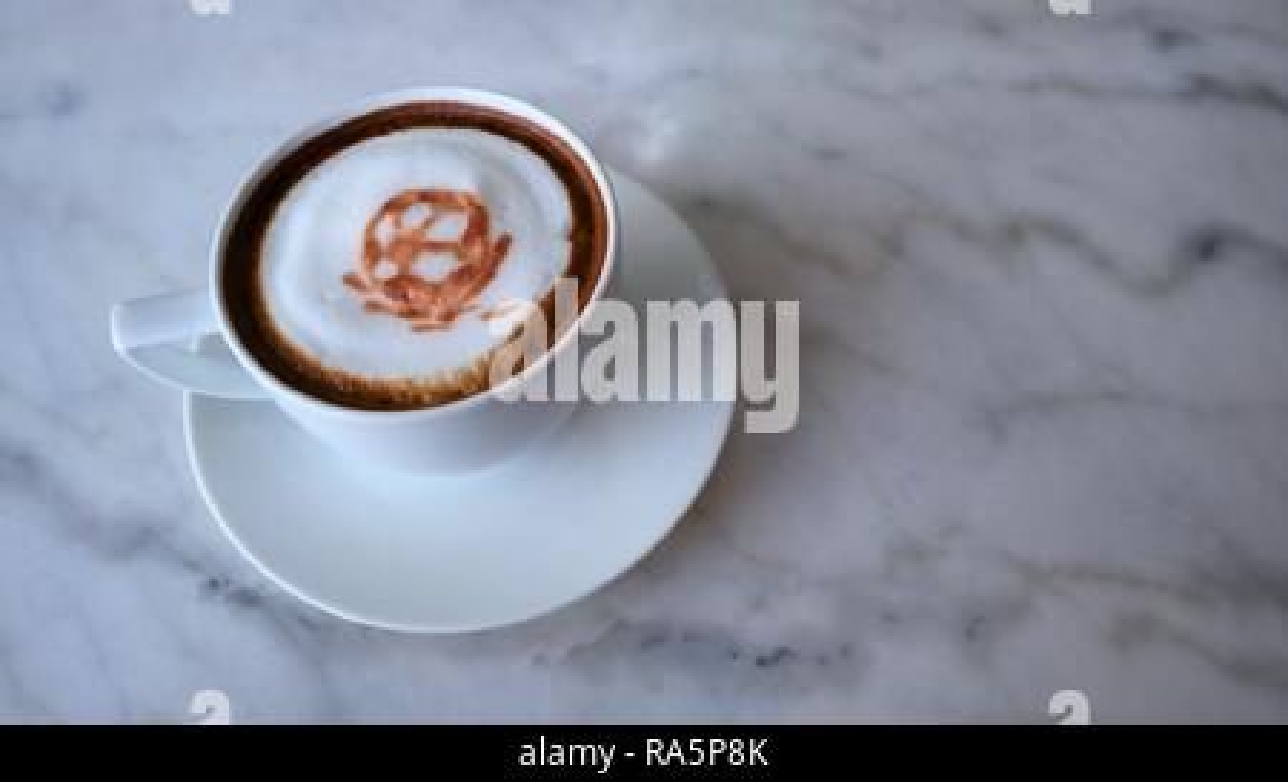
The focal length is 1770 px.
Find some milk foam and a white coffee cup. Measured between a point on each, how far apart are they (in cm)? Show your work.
Milk foam: pixel (339, 247), depth ≈ 42.5 cm
White coffee cup: pixel (347, 425), depth ≈ 40.7 cm
Gap in the image plane ≈ 4.2 cm
Depth gap = 42.5 - 40.7 = 1.8 cm
Straight-line distance = √(gap in the image plane² + depth gap²) = √(4.2² + 1.8²) = 4.6 cm
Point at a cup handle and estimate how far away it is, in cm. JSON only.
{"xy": [164, 342], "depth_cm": 42.7}
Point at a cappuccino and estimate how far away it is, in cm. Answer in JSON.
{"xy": [407, 253], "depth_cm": 42.2}
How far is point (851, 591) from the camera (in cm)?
44.8
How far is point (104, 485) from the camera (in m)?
0.48
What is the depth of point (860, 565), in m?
0.45
